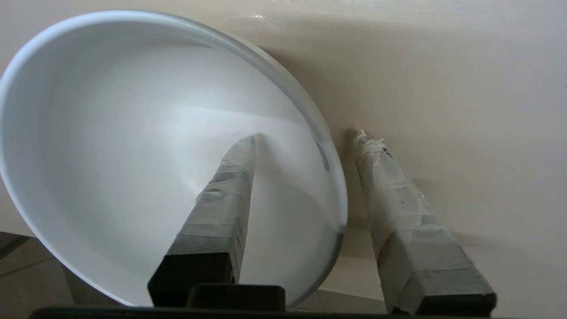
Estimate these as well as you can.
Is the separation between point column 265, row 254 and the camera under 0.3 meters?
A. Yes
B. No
A
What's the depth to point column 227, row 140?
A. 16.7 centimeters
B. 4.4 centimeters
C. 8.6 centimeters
A
